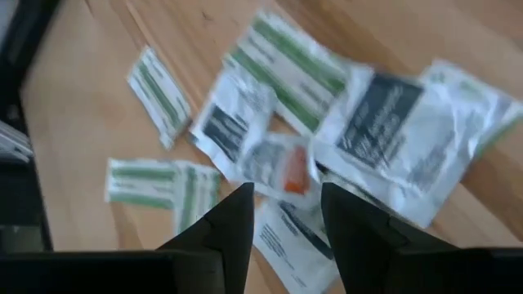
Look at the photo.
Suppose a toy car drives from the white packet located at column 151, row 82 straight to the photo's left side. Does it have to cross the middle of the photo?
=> no
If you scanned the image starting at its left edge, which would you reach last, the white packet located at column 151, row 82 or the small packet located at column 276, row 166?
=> the small packet
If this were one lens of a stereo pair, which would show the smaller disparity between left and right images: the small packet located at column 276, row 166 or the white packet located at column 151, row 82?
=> the white packet
